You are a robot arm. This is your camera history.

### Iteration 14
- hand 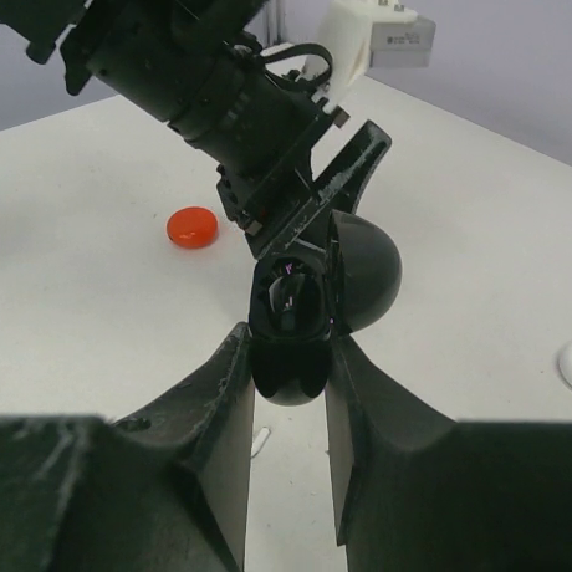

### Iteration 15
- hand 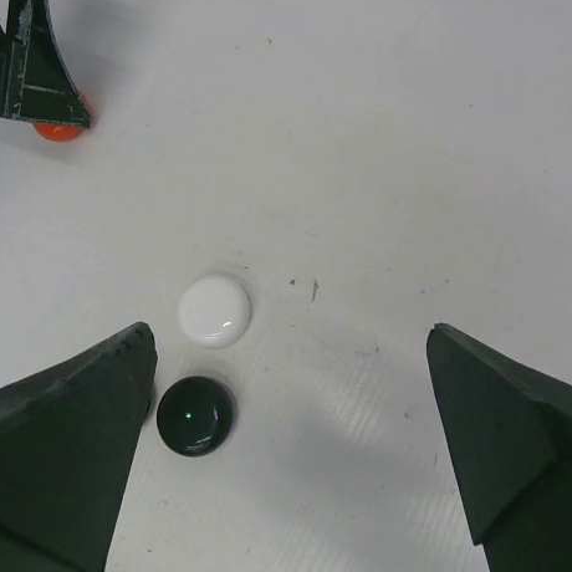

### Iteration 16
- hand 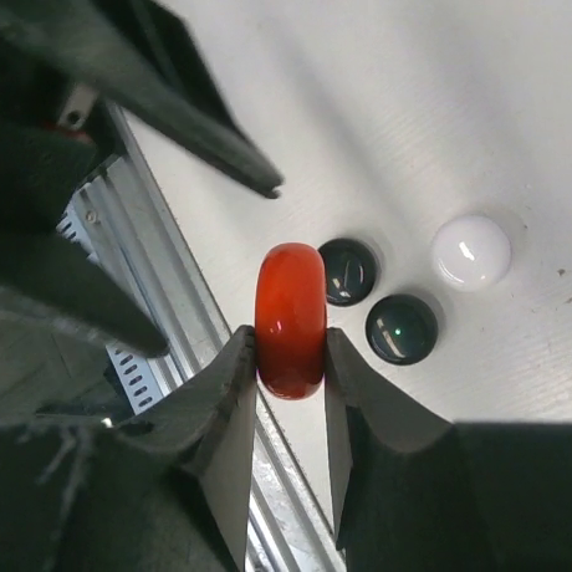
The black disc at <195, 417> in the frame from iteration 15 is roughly 4.8 cm across.
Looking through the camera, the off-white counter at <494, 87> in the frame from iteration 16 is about 31.3 cm away.
